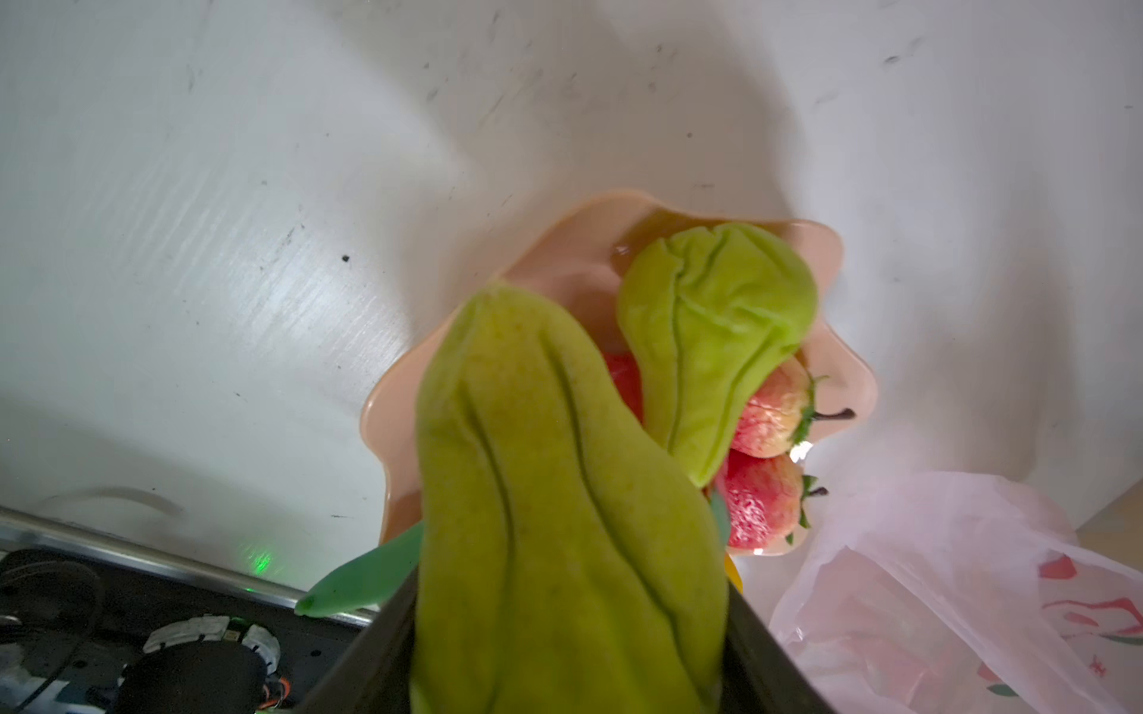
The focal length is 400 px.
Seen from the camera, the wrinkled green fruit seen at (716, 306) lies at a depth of 12.6 cm.
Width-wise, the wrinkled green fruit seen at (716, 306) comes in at 5.7 cm.
